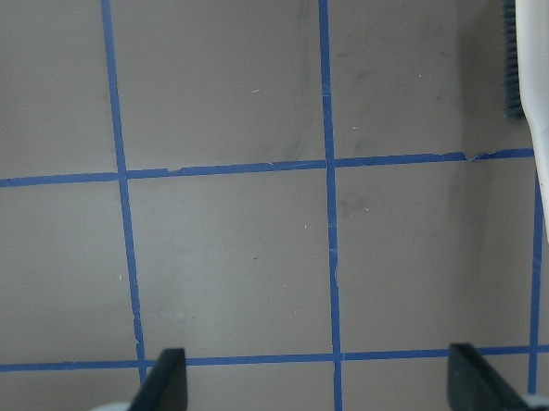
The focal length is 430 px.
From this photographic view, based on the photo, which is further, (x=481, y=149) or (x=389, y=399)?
(x=389, y=399)

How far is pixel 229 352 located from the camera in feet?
1.76

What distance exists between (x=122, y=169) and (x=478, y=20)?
1.413 feet

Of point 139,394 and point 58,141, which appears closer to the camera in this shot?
point 139,394

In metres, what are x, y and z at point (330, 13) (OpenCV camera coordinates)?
(0.061, -0.210, 0.466)

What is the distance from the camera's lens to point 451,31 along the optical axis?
0.46 meters

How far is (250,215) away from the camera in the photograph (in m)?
0.51

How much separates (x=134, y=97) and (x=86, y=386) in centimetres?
36.9

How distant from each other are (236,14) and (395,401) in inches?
19.63

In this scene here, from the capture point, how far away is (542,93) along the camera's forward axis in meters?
0.42

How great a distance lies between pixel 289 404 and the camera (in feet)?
1.78

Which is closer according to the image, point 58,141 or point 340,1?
point 340,1

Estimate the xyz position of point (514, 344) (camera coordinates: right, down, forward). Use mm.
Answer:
(290, 169, 515)

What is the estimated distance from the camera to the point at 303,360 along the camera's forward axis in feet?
1.75

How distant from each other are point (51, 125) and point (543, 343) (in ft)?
2.10

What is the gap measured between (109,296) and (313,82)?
35.5 cm

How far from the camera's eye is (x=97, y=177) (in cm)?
51.0

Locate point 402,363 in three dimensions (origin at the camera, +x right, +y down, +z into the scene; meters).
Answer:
(0.158, 0.194, 0.527)

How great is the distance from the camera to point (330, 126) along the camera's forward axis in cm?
48.6

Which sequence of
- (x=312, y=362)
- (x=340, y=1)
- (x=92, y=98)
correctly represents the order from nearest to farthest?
(x=340, y=1) → (x=92, y=98) → (x=312, y=362)

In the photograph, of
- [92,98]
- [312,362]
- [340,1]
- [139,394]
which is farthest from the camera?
[312,362]

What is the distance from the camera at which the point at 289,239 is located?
50.9 centimetres

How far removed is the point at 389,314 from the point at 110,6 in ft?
1.57
